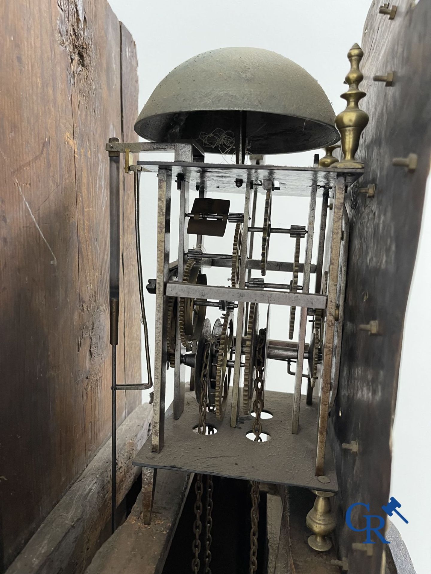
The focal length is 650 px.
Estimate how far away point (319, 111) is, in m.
0.472
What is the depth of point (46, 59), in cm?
50.0
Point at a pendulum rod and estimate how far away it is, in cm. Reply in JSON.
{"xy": [115, 307], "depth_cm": 55.3}
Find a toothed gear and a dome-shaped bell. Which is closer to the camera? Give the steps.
Toothed gear: pixel (223, 365), depth ≈ 52.8 cm
Dome-shaped bell: pixel (234, 92), depth ≈ 45.7 cm
Depths: 45.7 < 52.8
Answer: dome-shaped bell
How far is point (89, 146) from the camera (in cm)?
57.8
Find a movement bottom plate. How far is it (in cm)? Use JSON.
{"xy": [242, 449], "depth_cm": 52.2}
